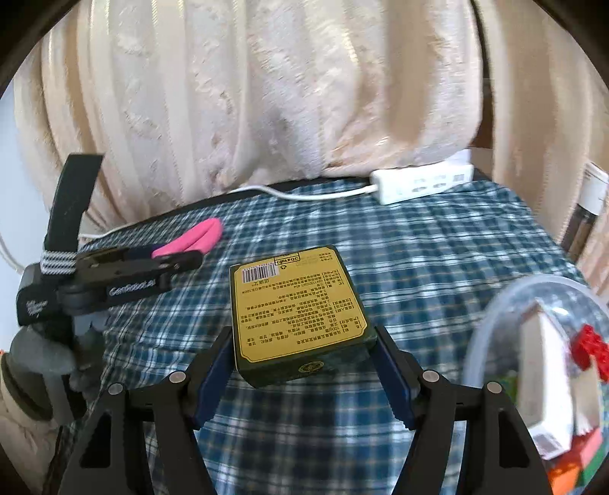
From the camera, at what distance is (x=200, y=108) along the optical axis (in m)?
0.31

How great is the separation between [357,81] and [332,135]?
10.1 cm

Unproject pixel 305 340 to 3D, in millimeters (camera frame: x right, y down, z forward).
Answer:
(0, 32, 99)

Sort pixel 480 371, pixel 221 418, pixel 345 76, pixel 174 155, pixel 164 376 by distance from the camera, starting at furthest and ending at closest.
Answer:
pixel 174 155 > pixel 345 76 > pixel 164 376 > pixel 221 418 > pixel 480 371

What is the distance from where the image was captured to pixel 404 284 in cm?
20.2

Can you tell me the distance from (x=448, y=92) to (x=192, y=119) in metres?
0.41

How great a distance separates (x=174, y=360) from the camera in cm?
18.3

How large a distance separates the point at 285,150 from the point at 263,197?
9.8 centimetres

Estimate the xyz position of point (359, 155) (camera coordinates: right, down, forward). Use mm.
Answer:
(86, -182, 343)

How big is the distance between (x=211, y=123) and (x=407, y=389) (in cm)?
44.8

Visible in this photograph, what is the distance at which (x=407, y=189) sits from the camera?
29.9cm

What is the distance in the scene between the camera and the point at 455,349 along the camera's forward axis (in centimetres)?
14.4

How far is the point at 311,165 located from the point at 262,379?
1.089ft

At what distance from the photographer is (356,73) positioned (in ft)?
0.82

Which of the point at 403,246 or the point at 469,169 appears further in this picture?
the point at 469,169

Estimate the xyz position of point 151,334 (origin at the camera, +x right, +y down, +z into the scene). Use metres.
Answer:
(-0.172, 0.075, 0.212)

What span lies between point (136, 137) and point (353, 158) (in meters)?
0.43

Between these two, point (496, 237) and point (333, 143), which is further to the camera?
point (333, 143)

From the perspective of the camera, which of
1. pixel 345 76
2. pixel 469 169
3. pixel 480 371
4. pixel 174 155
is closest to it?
pixel 480 371

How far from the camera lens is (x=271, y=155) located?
35.6cm

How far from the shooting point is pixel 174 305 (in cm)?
24.2

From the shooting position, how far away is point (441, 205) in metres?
0.28

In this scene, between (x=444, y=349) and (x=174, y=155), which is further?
(x=174, y=155)
